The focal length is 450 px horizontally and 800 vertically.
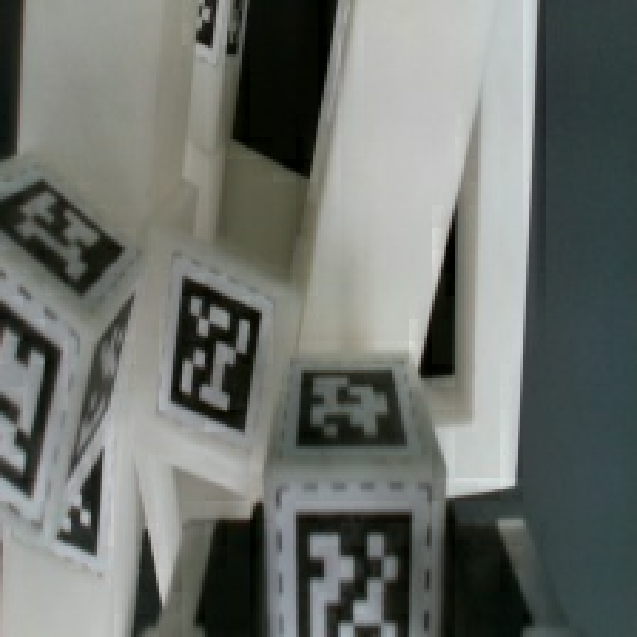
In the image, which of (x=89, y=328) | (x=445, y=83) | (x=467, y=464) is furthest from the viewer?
(x=467, y=464)

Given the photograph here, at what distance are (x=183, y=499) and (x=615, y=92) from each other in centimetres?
20.1

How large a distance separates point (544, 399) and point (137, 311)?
192mm

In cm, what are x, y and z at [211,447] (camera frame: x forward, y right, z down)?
(12.1, -3.0, 2.0)

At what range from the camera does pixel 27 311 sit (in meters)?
0.08

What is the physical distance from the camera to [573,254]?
21.1 cm

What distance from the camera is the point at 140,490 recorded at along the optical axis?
141mm

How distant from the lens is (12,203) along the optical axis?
0.09 m

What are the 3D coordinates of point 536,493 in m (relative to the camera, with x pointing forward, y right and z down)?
(0.232, 0.110, 0.052)

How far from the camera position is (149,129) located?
0.354ft

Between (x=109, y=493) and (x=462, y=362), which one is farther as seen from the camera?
(x=462, y=362)

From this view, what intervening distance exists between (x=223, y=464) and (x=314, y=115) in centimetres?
10.8

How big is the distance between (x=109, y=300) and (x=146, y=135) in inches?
1.04

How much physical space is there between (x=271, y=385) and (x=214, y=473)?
0.02 metres

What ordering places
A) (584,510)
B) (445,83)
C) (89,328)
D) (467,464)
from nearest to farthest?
(89,328) → (445,83) → (467,464) → (584,510)

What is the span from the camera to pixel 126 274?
102mm

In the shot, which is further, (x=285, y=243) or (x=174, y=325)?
(x=285, y=243)

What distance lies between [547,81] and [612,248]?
0.06m

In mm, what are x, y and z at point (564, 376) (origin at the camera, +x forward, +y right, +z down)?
(221, 118, 17)

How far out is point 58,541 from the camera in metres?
0.13

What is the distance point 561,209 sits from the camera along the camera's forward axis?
20.7 cm

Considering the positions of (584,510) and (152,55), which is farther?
(584,510)

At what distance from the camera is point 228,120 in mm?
191
